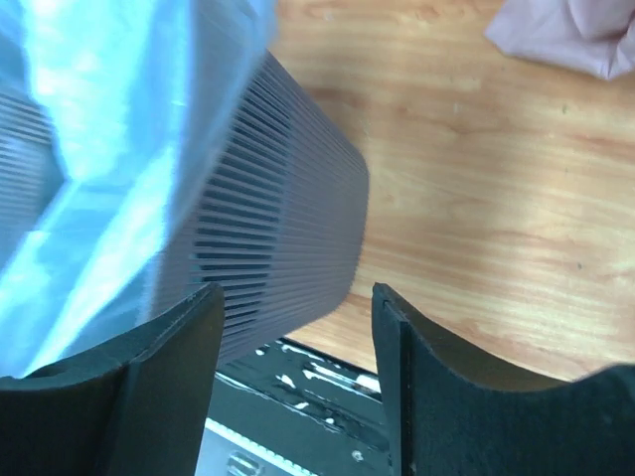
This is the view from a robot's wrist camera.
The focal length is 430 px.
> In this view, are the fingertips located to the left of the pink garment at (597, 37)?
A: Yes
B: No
A
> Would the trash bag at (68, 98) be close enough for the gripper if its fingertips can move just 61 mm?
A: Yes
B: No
B
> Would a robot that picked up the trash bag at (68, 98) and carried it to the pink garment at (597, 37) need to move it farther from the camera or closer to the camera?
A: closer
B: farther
B
